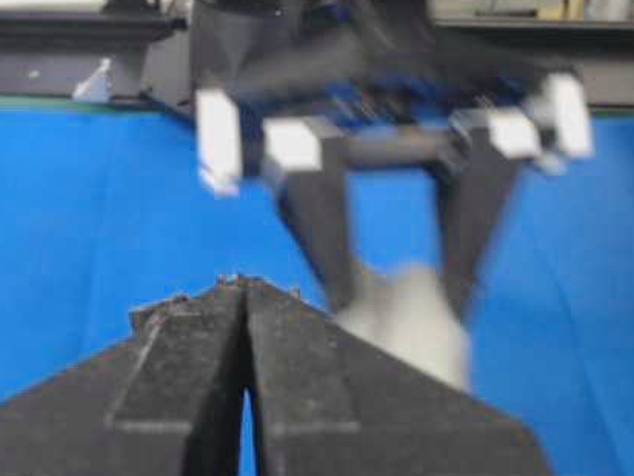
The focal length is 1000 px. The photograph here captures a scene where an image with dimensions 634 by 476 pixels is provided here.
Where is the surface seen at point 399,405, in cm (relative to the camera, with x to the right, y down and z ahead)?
(0.7, 1.5, 8.9)

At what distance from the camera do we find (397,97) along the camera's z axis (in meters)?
0.338

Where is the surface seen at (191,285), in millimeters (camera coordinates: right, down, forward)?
(-76, 29, 607)

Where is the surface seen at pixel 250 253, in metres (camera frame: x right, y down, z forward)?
(-0.043, 0.010, 0.639)

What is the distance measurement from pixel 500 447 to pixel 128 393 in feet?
0.112

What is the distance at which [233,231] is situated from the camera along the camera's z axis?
65.7cm

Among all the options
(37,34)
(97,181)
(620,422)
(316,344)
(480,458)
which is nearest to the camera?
(480,458)

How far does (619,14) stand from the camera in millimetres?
2713

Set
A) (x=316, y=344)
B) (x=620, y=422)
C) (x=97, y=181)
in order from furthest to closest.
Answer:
(x=97, y=181) > (x=620, y=422) > (x=316, y=344)

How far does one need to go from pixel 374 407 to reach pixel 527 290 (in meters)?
0.551

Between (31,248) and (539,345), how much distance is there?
31.7cm

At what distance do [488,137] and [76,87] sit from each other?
0.562m

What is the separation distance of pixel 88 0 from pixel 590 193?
0.609 metres

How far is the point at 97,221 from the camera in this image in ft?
2.159

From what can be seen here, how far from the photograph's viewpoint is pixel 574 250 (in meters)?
0.662

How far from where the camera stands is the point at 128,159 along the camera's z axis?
0.723 m

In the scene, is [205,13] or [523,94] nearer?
[523,94]

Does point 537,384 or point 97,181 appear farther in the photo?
point 97,181

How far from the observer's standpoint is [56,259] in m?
0.620

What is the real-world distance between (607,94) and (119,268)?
455mm

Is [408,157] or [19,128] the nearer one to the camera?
[408,157]

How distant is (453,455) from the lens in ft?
0.255

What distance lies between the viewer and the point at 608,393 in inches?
21.76
